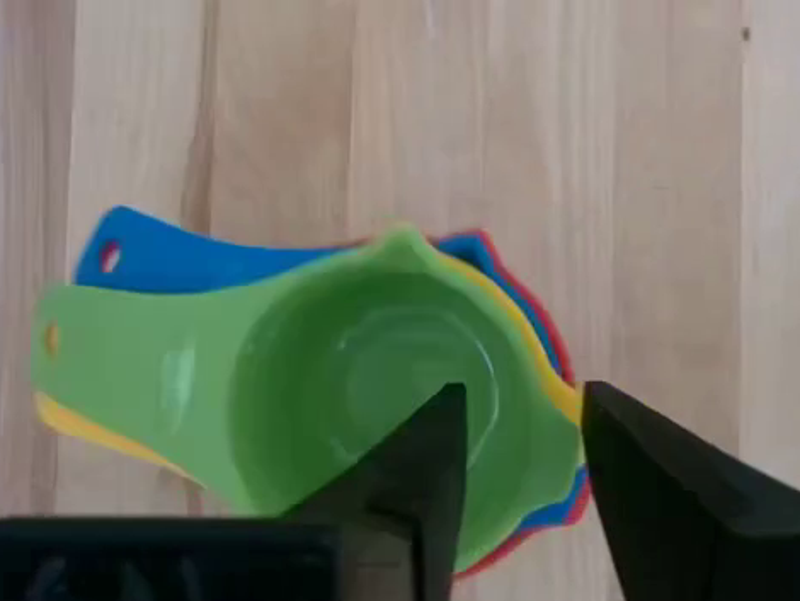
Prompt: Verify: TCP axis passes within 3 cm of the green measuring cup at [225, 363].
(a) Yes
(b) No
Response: b

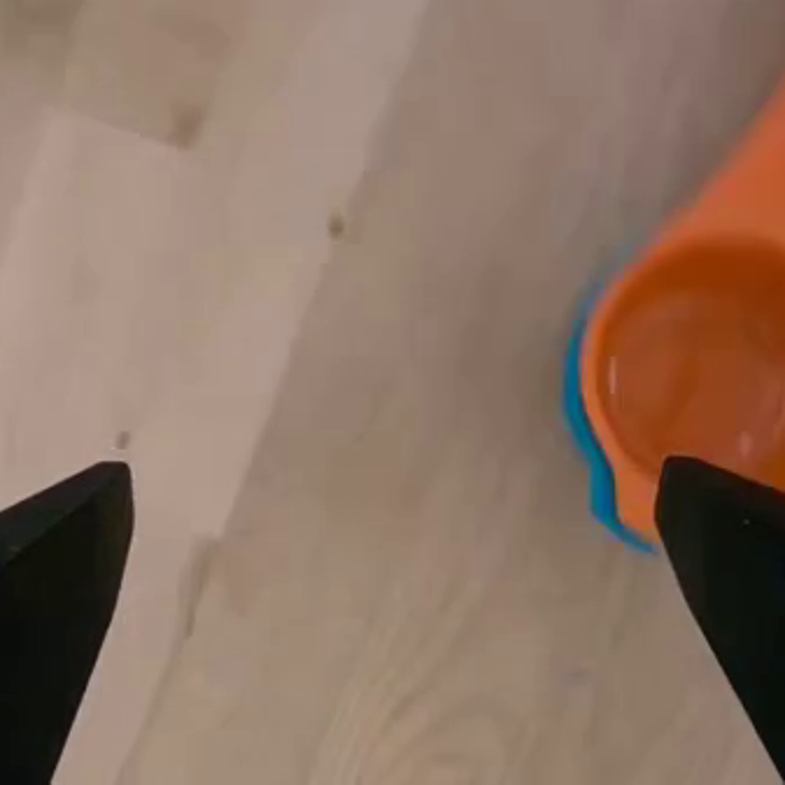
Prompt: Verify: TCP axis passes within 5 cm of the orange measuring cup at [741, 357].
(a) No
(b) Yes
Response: a

